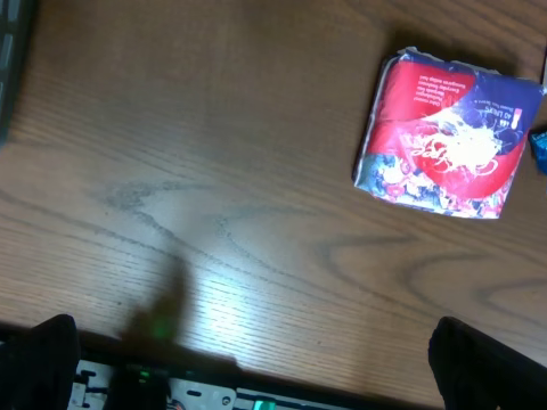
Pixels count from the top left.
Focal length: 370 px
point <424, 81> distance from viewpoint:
302 mm
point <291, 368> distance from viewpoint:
425 mm
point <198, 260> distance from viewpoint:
379 mm
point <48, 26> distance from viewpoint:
310 mm
